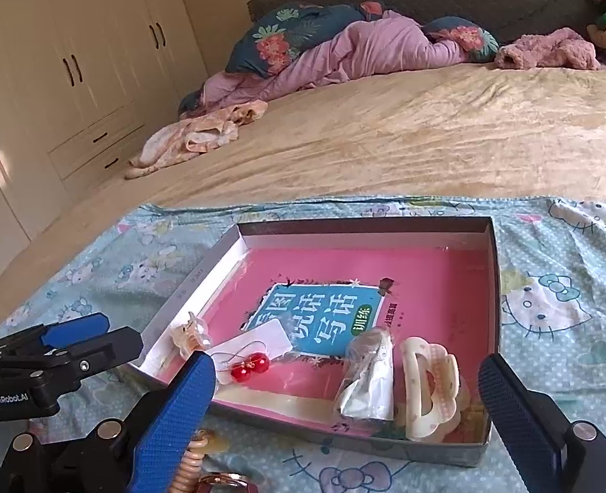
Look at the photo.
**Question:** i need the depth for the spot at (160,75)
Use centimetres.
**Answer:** 237.2cm

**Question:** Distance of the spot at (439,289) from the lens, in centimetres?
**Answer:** 29.5cm

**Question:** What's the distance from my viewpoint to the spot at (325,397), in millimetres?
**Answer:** 242mm

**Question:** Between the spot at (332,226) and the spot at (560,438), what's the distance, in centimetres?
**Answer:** 33.6cm

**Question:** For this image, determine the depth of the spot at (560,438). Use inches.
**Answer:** 2.2in

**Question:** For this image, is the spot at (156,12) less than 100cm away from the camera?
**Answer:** nope

